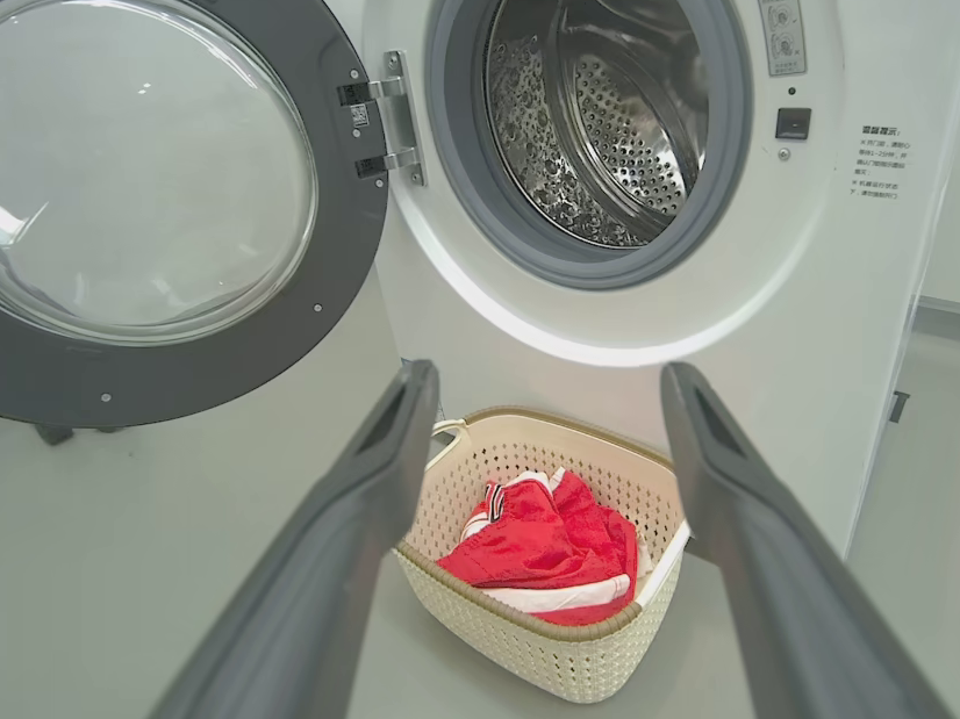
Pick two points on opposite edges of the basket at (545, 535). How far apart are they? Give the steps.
Physical span ≈ 25.6 cm
Opposite edges: (502, 666), (582, 427)
Span in the image = √((582 - 502)² + (666 - 427)²) = 252 px
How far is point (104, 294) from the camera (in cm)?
46.3
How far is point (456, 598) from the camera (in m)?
0.507
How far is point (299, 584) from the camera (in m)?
0.066
